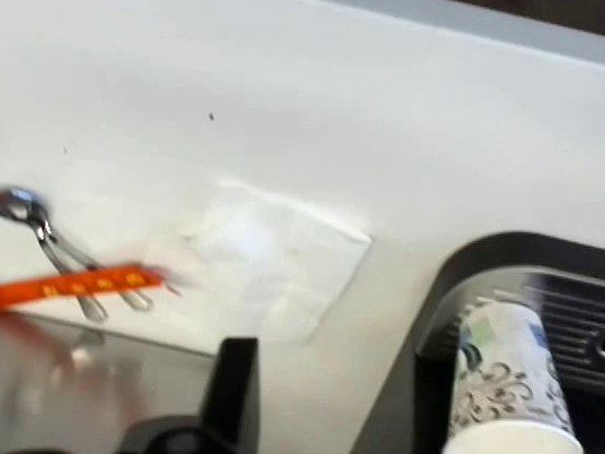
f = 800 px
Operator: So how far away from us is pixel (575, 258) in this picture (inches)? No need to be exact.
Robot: Approximately 22in.
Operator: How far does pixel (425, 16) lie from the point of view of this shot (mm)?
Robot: The depth is 499mm.
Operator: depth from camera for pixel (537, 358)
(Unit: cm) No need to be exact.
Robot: 53cm.
